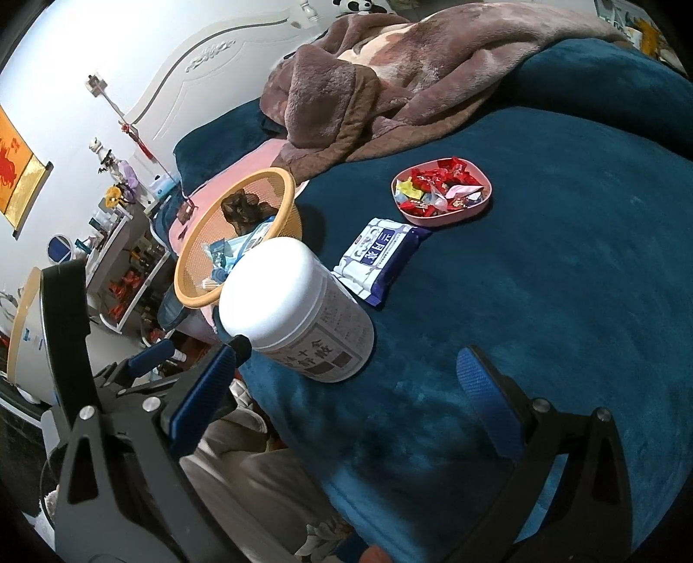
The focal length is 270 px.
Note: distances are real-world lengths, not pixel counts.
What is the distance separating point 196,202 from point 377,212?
0.74m

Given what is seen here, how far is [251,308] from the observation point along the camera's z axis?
19.5cm

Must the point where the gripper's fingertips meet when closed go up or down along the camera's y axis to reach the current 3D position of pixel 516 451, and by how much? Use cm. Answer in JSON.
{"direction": "down", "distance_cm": 1.9}

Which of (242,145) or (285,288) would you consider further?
(242,145)

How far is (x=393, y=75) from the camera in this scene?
1.590 ft

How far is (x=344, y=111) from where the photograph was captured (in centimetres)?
48.1

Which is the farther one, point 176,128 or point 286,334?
point 176,128

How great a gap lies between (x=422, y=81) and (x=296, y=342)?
1.955 ft

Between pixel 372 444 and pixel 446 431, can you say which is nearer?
pixel 446 431

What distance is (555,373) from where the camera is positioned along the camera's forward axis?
0.17 m

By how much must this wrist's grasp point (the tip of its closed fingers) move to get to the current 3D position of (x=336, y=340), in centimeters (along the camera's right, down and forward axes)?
(-0.7, 2.0, 9.8)

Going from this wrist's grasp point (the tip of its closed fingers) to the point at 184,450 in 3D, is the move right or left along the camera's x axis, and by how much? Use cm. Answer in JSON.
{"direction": "left", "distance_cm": 5.0}

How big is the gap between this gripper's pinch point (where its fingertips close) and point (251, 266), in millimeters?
131

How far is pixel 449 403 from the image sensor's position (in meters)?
0.21

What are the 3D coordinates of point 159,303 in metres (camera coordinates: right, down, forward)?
(-0.993, 0.150, 1.186)

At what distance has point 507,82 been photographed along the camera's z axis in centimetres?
37.9

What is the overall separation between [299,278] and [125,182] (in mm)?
1254

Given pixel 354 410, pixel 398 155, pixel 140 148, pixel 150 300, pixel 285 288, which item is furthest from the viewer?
pixel 150 300

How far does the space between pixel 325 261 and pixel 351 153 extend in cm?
29.1

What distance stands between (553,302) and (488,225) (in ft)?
0.44

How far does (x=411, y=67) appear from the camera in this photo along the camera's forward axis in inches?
17.94

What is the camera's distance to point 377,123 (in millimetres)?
501

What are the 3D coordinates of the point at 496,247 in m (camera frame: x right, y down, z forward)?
(0.185, -0.034, 0.281)

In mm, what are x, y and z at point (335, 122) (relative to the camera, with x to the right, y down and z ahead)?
(-15, -328, 503)

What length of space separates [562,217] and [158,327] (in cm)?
156.4

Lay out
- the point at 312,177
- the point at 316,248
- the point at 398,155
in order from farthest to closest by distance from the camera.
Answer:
1. the point at 312,177
2. the point at 398,155
3. the point at 316,248

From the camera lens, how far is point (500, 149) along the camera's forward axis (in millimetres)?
372
